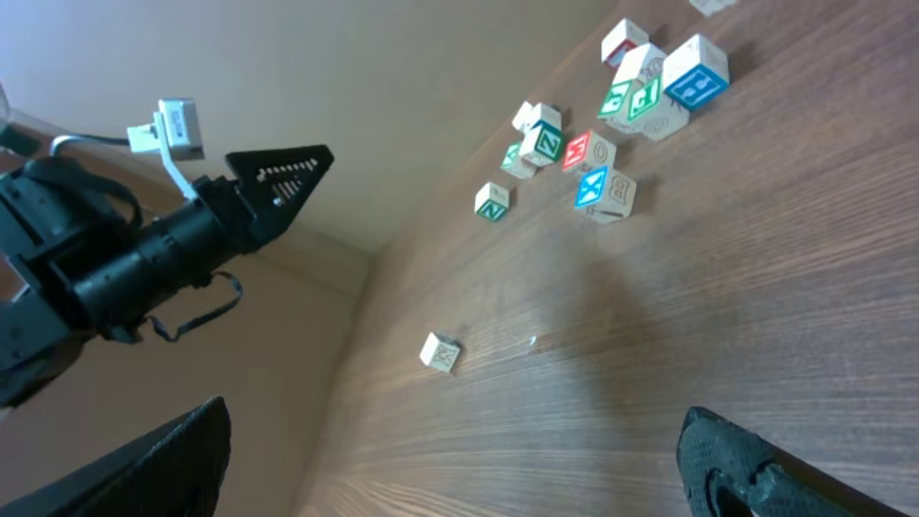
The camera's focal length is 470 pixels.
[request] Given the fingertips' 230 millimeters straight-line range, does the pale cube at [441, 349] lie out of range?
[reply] Yes
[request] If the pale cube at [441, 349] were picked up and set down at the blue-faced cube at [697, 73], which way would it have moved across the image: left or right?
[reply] Right
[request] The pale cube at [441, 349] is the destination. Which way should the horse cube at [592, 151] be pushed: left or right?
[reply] Left
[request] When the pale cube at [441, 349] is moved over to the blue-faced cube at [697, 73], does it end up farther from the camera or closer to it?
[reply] Closer
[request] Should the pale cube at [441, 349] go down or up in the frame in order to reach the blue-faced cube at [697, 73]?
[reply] Up
